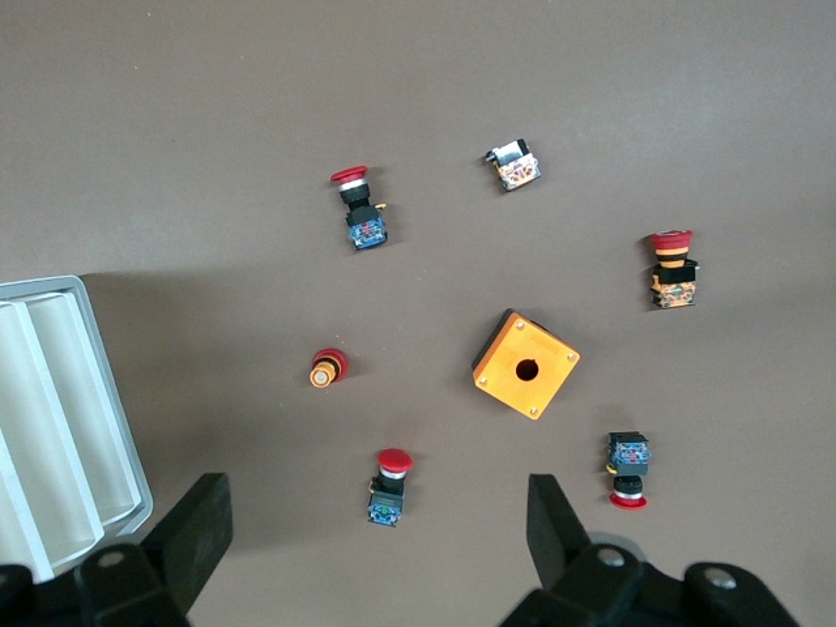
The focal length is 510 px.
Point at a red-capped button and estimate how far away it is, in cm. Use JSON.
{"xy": [393, 460], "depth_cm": 54.3}
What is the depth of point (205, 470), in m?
0.578
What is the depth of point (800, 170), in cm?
49.6
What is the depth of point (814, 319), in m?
0.523
